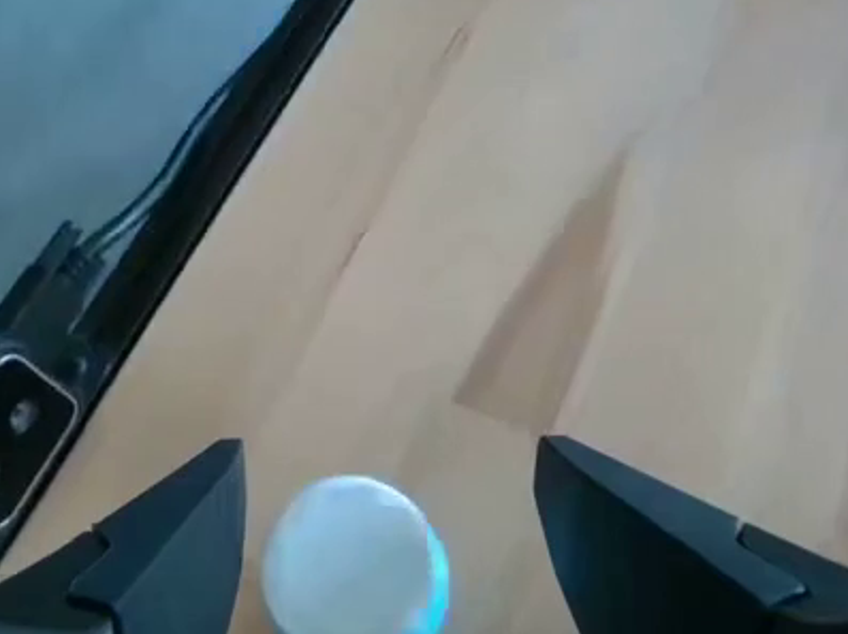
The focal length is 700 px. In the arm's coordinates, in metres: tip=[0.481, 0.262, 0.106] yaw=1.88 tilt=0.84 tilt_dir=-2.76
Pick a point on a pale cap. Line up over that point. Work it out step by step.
Pale cap: pixel (357, 571)
Spot straight below the gripper: (404, 567)
Offset right in the picture ≈ -0.007 m
Offset up in the picture ≈ -0.017 m
Picture right, in the arm's axes = (cos(yaw), sin(yaw)) = (cos(1.88), sin(1.88)) = (-0.304, 0.953)
Picture up, in the arm's axes = (-sin(yaw), cos(yaw)) = (-0.953, -0.304)
Move = offset right × picture right + offset up × picture up = -0.007 × (-0.304, 0.953) + (-0.017) × (-0.953, -0.304) = (0.018, -0.002) m
Goal = tip + move = (0.481, 0.262) + (0.018, -0.002) = (0.499, 0.260) m
Distance to move = √(0.018² + (-0.002)²) = 0.018 m
Already lined up (within 0.02 m)? 0.018 < 0.02, so yes
